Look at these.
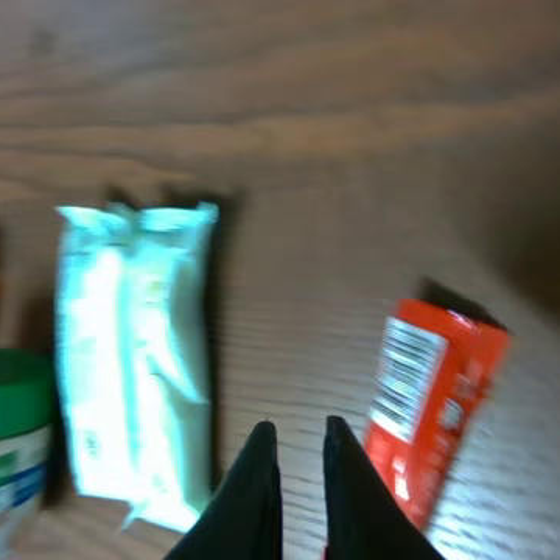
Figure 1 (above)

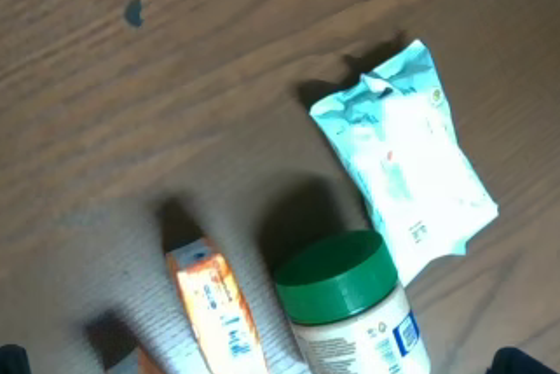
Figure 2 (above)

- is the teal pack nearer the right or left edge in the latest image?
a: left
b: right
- b: right
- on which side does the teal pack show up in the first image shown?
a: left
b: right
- a: left
